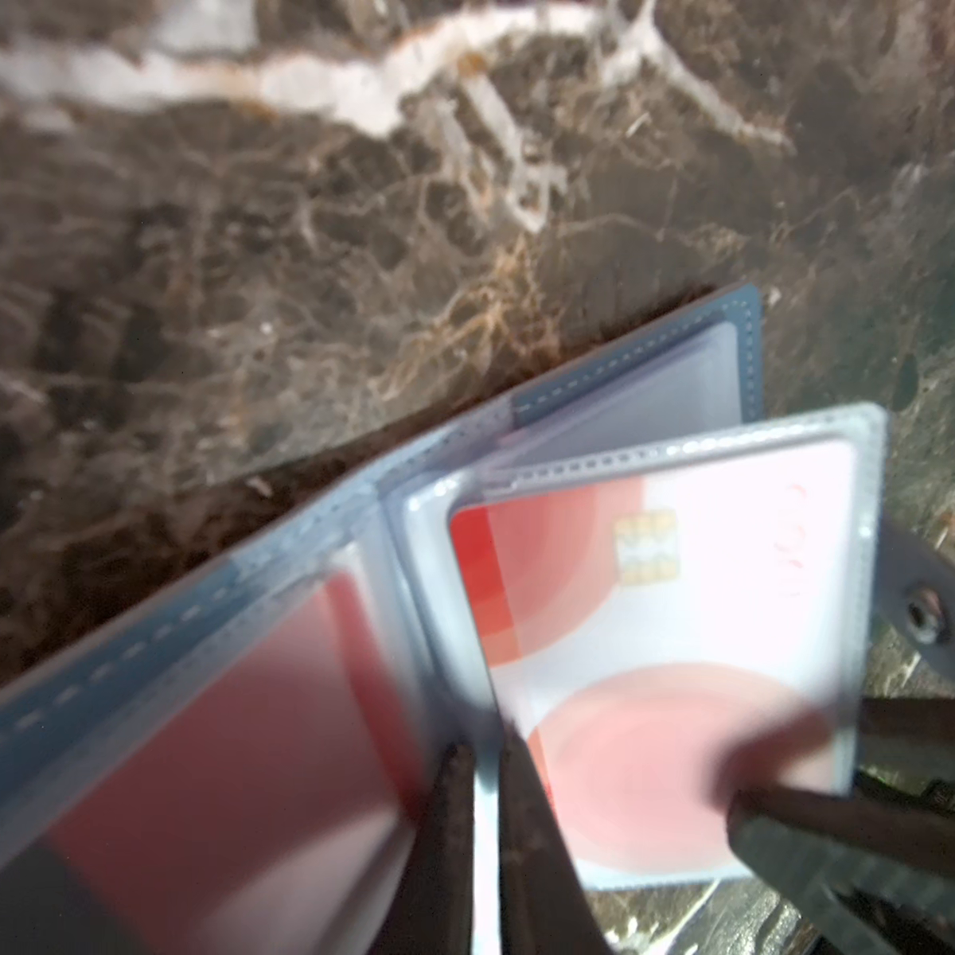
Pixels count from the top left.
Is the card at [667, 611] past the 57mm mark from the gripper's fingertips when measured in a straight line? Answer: no
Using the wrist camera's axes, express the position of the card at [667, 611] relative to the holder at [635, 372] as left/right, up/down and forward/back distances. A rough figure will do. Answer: right by 2mm, down by 35mm and back by 9mm
